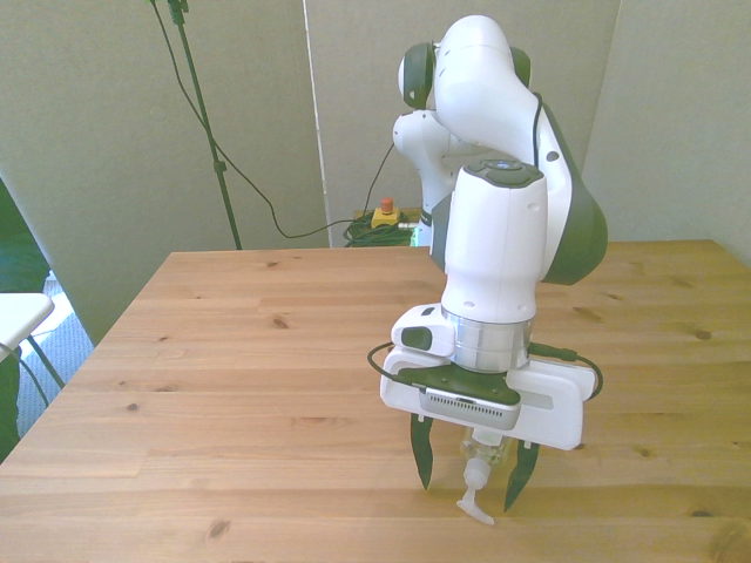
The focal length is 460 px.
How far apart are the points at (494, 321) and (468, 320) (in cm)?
2.2
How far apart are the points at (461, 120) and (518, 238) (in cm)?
27.4
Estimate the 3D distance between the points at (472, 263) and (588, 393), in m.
0.165
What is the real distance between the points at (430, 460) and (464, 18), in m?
0.576
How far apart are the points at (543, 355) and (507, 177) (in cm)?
16.8
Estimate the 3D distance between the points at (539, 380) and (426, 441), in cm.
14.3
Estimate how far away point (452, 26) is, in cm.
63.5
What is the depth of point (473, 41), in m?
0.592
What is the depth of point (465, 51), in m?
0.582
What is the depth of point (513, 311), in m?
0.395
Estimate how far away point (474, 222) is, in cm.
37.9
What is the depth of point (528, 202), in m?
0.370
